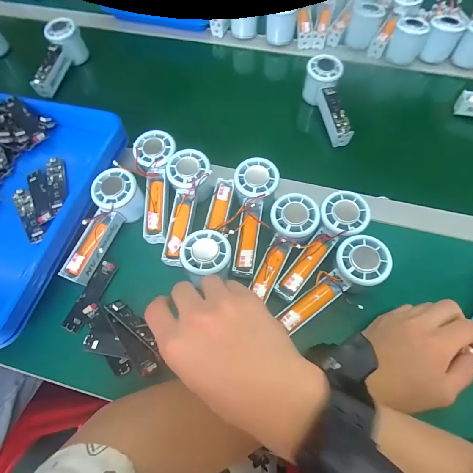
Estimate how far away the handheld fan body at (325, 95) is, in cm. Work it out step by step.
Endpoints: (318, 54), (333, 147)
True span ≈ 15.7 cm
Apparent span = sqrt((333 - 318)^2 + (147 - 54)^2) = 94 px
Focal length ≈ 290 px
Depth = focal length * true span / apparent span = 290 * 15.7 / 94 = 48.4 cm
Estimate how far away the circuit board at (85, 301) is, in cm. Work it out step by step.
Endpoints: (112, 263), (69, 331)
True span ≈ 10.1 cm
Apparent span = sqrt((112 - 69)^2 + (331 - 263)^2) = 80 px
Depth = focal length * true span / apparent span = 290 * 10.1 / 80 = 36.6 cm
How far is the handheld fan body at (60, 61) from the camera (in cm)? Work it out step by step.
Endpoints: (69, 18), (49, 98)
True span ≈ 15.8 cm
Apparent span = sqrt((69 - 49)^2 + (98 - 18)^2) = 82 px
Depth = focal length * true span / apparent span = 290 * 15.8 / 82 = 55.9 cm
